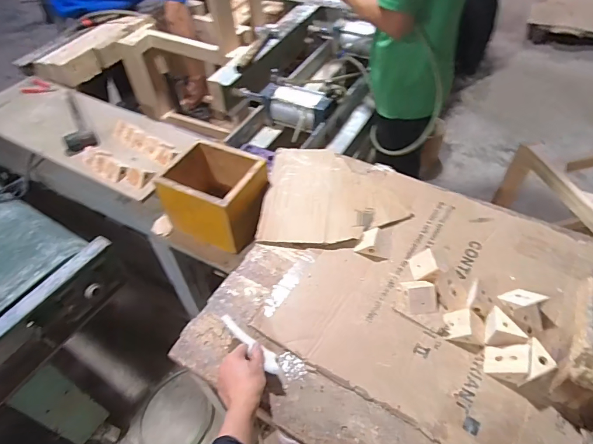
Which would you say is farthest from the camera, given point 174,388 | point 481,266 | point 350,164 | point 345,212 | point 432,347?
point 174,388

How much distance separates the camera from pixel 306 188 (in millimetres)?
943

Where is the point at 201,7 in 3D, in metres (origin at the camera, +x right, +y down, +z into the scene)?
(-0.400, -0.887, 1.676)

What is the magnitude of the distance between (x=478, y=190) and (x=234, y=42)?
1370 millimetres

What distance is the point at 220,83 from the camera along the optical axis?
49.67 inches

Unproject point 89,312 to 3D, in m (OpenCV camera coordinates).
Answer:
(-0.576, 0.254, 1.060)

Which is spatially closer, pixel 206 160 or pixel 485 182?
pixel 206 160

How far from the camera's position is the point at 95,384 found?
1382 mm

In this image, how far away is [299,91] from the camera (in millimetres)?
1234

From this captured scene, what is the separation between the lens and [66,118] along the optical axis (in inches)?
48.52

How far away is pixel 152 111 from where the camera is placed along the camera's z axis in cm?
165.0

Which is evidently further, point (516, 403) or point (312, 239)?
point (312, 239)

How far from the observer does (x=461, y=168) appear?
7.044 ft

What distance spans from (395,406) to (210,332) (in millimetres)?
345

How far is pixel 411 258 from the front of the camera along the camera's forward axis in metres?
0.79

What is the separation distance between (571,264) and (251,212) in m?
0.66

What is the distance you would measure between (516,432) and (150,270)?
4.487ft

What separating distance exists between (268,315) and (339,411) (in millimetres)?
213

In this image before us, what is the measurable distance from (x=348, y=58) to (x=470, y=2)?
1.38 metres

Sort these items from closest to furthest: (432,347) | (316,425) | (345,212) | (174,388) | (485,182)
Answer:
(316,425)
(432,347)
(345,212)
(174,388)
(485,182)

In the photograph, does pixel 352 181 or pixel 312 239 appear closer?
pixel 312 239

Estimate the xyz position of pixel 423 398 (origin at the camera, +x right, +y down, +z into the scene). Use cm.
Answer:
(20.2, 28.4, 61.9)

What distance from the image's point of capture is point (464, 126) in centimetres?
230.8
